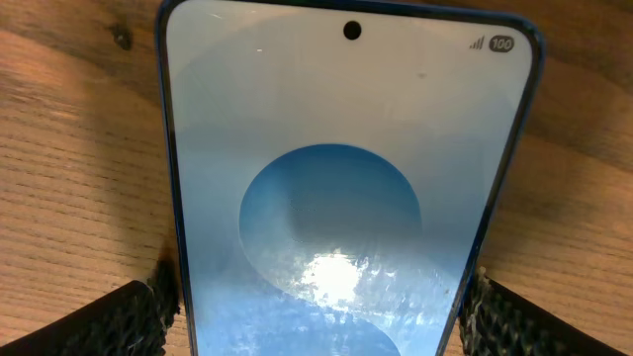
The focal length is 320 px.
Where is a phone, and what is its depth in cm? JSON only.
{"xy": [346, 104], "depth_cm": 6.6}
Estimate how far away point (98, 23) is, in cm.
6.7
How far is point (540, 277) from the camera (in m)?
0.10
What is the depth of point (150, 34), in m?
0.07
